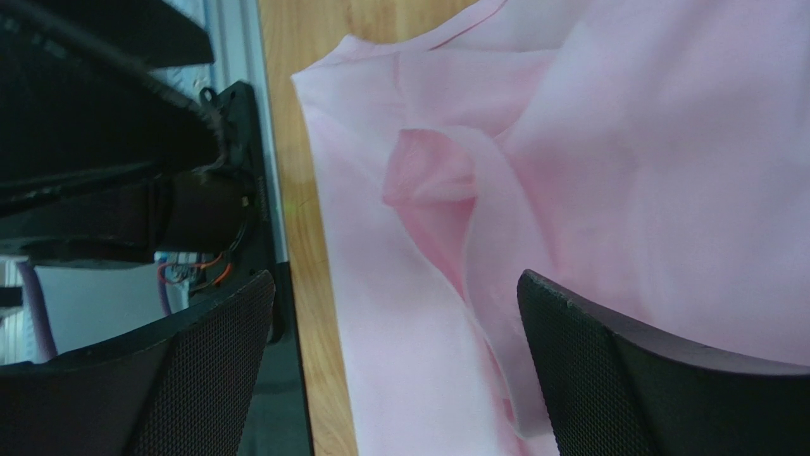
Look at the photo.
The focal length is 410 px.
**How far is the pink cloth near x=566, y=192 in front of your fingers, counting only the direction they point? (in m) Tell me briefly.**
The pink cloth is 0.047 m ahead.

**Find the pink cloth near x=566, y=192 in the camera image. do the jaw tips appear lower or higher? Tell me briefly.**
In the camera image, the jaw tips appear lower than the pink cloth near x=566, y=192.

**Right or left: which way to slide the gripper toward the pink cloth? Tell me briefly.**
It's right for the pink cloth.

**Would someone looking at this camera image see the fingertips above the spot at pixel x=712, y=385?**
Yes.

